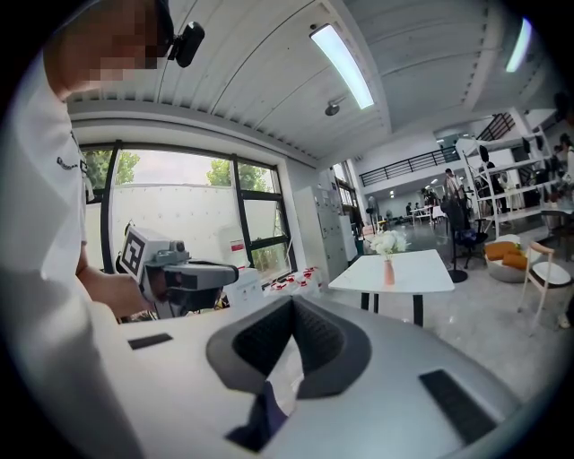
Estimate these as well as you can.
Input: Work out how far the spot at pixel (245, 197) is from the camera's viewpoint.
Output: about 203 cm
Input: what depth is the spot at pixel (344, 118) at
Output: about 191 cm
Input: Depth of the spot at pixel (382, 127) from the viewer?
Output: about 209 cm
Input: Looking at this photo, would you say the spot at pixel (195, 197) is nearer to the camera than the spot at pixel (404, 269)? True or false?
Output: false
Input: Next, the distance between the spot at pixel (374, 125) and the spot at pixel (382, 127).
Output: about 20 cm
